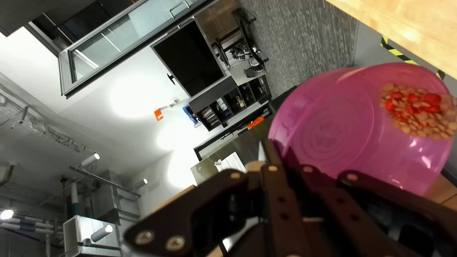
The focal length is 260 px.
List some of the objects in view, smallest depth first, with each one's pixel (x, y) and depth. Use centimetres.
1. black television screen: [186, 53]; 444.3 cm
2. white spotlight: [106, 230]; 469.6 cm
3. black shelf unit: [215, 106]; 505.6 cm
4. white spotlight: [92, 159]; 547.0 cm

